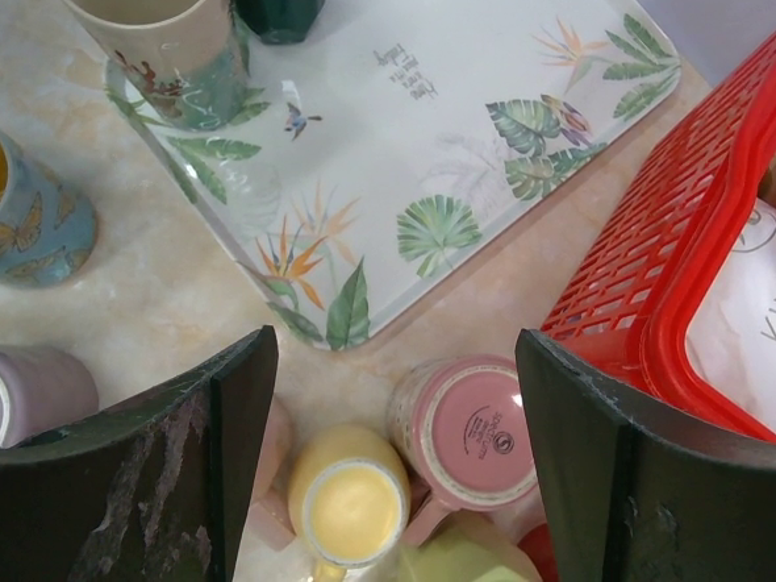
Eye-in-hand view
If the image centre were the origin and the x-axis pointed left, would the pink mug at pixel (x=268, y=516)'s x value be negative or positive?
positive
In a left-right flipped copy of this image, is the gripper to the left or right of the pink mug at pixel (x=268, y=516)?
left
